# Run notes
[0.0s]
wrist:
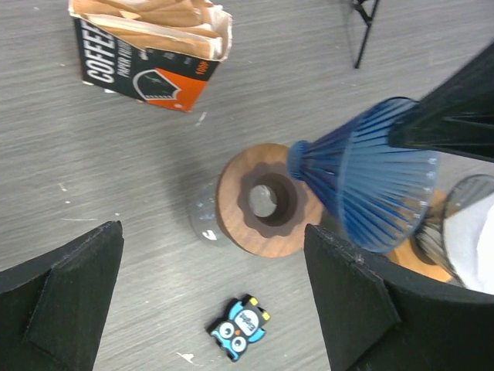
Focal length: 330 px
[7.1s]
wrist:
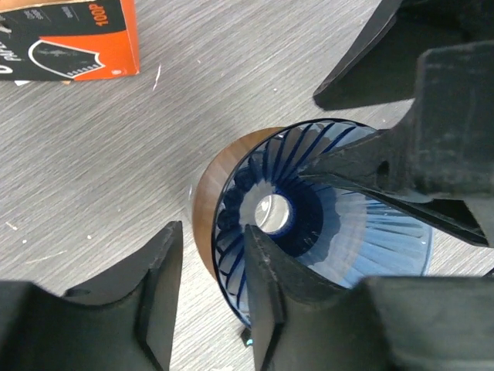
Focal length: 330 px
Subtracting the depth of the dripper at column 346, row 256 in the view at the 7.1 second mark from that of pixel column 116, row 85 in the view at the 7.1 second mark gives 12 centimeters.
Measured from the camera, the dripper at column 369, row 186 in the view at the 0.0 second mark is 24 centimeters away.
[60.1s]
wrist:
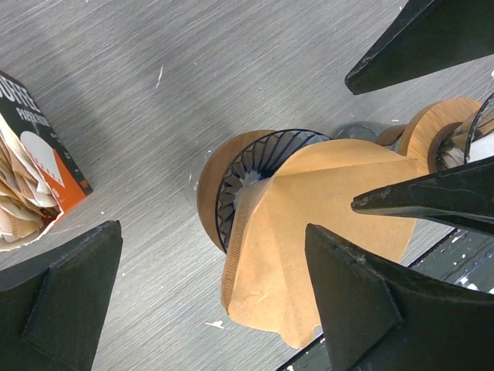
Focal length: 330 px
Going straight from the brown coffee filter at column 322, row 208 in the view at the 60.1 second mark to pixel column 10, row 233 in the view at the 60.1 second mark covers 20 centimeters.
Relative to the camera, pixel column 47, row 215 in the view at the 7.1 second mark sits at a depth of 28 centimeters.
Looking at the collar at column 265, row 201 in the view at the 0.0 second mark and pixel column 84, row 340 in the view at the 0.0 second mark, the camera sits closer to pixel column 84, row 340 in the view at the 0.0 second mark.
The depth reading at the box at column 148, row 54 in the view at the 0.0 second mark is 30 centimeters.
